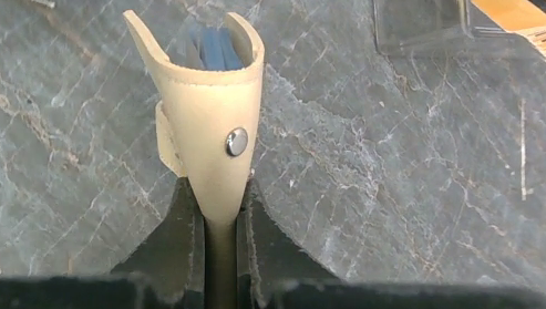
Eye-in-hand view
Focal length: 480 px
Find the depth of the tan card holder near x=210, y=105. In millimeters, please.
101 mm

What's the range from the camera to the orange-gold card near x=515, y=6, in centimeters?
26.4 cm

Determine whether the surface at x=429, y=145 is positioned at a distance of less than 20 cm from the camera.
Nope

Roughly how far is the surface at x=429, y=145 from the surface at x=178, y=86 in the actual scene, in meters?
0.230 m

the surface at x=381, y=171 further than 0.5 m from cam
Nope

